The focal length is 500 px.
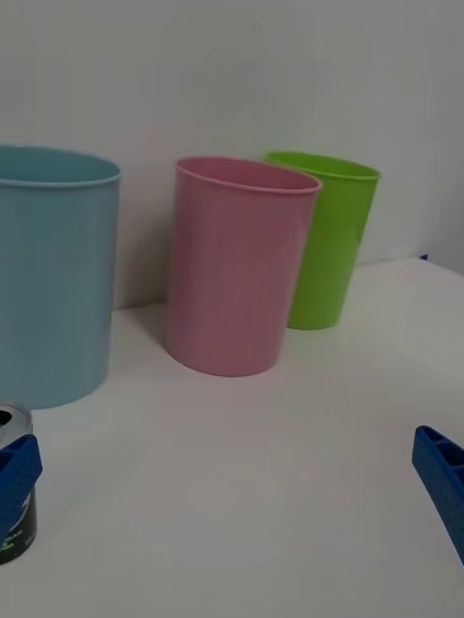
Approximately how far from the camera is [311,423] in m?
0.524

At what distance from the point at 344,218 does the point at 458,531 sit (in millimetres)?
580

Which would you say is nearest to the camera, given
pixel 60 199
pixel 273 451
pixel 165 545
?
pixel 165 545

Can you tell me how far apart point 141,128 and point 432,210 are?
695 millimetres

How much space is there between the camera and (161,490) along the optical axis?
413 millimetres

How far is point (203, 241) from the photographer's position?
52.7cm

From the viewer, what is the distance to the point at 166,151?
63.6 centimetres

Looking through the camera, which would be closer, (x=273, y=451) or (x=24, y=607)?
(x=24, y=607)

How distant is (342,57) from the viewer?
0.734 metres

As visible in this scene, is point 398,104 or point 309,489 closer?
point 309,489

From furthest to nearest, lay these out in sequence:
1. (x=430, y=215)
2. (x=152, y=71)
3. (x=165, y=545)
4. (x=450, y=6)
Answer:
(x=430, y=215)
(x=450, y=6)
(x=152, y=71)
(x=165, y=545)

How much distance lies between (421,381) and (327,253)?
0.675 feet

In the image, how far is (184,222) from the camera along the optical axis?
1.766ft

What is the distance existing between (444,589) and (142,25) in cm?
60.8

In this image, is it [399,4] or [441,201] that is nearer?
[399,4]

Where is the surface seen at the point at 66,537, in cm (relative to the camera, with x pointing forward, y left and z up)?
(36.0, 12.0, -16.6)

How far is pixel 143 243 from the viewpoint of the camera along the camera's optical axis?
675 mm

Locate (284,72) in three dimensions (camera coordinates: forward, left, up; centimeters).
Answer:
(68.7, -7.3, 32.9)

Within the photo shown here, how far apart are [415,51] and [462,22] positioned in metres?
0.124

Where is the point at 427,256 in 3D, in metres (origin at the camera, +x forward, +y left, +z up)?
(1.110, -0.438, 0.118)

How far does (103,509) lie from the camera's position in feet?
1.275

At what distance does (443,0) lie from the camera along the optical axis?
80.3 cm

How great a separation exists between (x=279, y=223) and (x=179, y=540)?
12.29 inches
